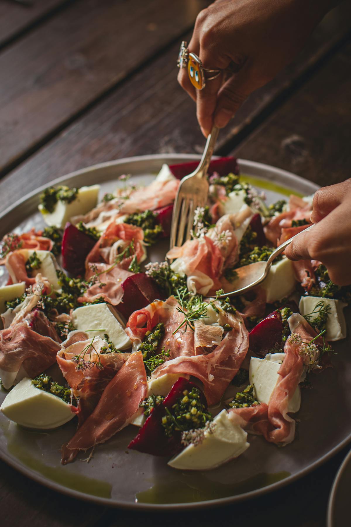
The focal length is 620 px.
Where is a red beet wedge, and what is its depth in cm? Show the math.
Position in the image: (155, 428)
Endpoints: (146, 453), (185, 379)
Span in pixels = √((185 − 146)² + (453 − 379)²) = 84 px
Real span ≈ 4.9 cm
Depth = focal length × real span ÷ span in pixels = 620 × 4.9 ÷ 84 = 36.2 cm
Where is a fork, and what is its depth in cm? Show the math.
Position in the image: (191, 195)
Endpoints: (171, 247), (216, 126)
Span in pixels = √((216 − 171)² + (247 − 126)²) = 129 px
Real span ≈ 10.0 cm
Depth = focal length × real span ÷ span in pixels = 620 × 10.0 ÷ 129 = 48.1 cm
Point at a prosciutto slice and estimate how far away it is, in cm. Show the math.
Position in the image: (281, 393)
Endpoints: (262, 434), (307, 324)
Span in pixels = √((307 − 262)² + (434 − 324)²) = 119 px
Real span ≈ 7.1 cm
Depth = focal length × real span ÷ span in pixels = 620 × 7.1 ÷ 119 = 37.0 cm
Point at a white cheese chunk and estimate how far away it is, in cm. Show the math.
Position in the image: (213, 447)
Endpoints: (174, 468), (242, 430)
Span in pixels = √((242 − 174)² + (468 − 430)²) = 78 px
Real span ≈ 4.5 cm
Depth = focal length × real span ÷ span in pixels = 620 × 4.5 ÷ 78 = 35.8 cm
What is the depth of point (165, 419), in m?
0.359
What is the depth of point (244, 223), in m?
0.463
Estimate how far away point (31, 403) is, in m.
0.371
